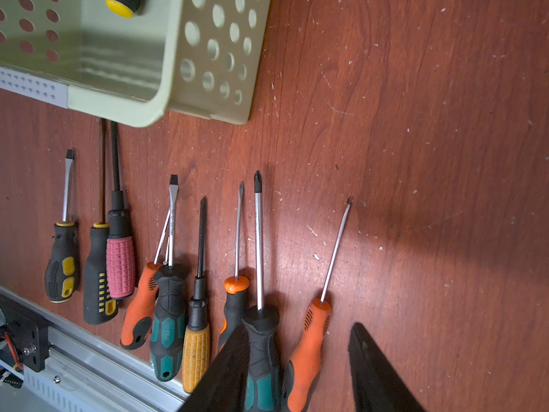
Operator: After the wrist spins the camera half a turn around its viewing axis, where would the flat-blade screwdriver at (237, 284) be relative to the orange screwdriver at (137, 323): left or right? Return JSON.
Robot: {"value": "left"}
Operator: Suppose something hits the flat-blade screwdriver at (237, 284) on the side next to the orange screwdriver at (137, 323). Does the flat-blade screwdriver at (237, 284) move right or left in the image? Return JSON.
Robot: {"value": "right"}
